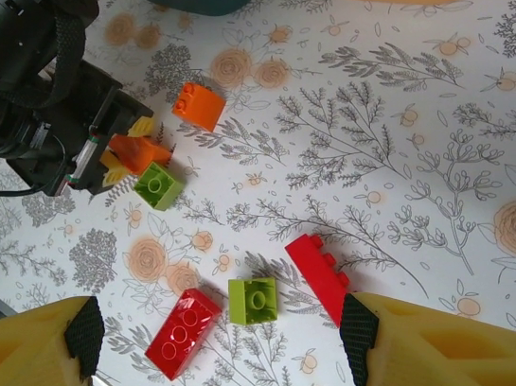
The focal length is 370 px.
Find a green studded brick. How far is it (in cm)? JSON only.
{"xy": [158, 185], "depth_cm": 33.6}
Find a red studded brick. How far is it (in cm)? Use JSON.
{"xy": [184, 332], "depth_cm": 29.0}
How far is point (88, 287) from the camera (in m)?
0.356
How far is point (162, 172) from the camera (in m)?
0.337
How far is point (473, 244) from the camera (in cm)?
25.3
